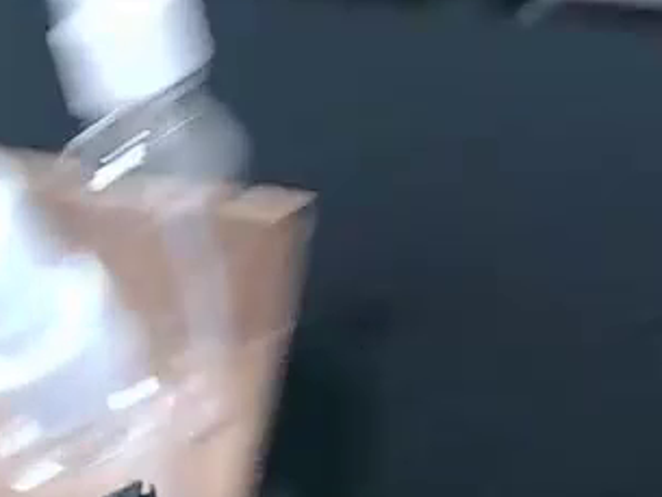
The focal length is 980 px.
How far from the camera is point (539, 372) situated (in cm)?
29.2

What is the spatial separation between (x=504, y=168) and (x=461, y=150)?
1.6cm

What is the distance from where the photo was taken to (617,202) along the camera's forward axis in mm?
342

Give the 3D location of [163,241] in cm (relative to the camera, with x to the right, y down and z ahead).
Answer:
(-5.1, -0.2, 29.8)

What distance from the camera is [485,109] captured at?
37.1 cm

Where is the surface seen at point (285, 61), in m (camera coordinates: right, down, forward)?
(-0.018, -0.072, 0.387)

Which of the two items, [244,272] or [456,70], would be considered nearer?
[244,272]

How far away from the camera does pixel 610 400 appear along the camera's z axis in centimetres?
28.7

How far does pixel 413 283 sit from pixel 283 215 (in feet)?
0.188

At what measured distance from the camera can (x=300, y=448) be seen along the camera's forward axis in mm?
268

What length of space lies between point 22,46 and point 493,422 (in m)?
0.238

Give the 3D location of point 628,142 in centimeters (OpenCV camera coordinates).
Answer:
(10.4, -3.7, 36.3)

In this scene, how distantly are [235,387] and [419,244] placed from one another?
3.33 inches

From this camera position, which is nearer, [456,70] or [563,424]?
[563,424]

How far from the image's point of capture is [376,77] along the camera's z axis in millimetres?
382

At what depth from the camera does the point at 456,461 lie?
0.269 metres

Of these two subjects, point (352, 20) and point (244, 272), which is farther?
point (352, 20)

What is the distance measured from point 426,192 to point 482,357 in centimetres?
7.0

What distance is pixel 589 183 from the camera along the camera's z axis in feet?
1.143

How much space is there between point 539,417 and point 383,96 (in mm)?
145

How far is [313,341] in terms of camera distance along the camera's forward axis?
0.294 m
